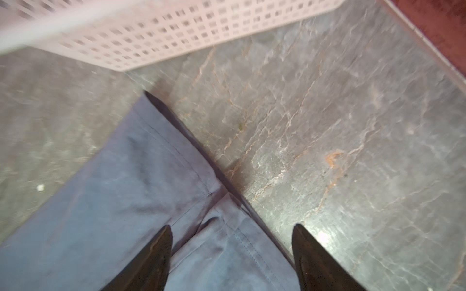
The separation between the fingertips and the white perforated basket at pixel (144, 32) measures 6 in.
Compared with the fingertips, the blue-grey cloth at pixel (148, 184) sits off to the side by 4 in left.
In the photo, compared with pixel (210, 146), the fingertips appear lower.
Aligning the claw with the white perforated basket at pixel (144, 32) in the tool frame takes 3 in left and 4 in up.
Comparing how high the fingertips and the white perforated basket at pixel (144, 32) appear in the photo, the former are lower.
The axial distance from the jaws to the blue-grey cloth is 3 in.
